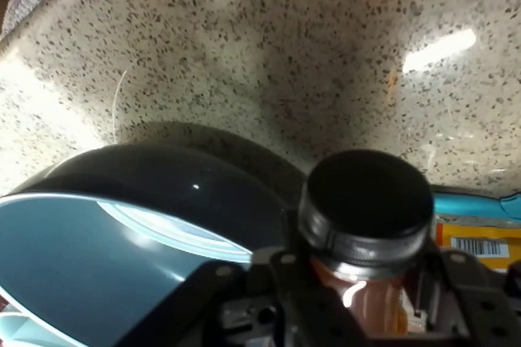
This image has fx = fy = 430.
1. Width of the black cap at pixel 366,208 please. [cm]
4.0 cm
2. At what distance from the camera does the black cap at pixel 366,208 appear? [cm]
13.3 cm
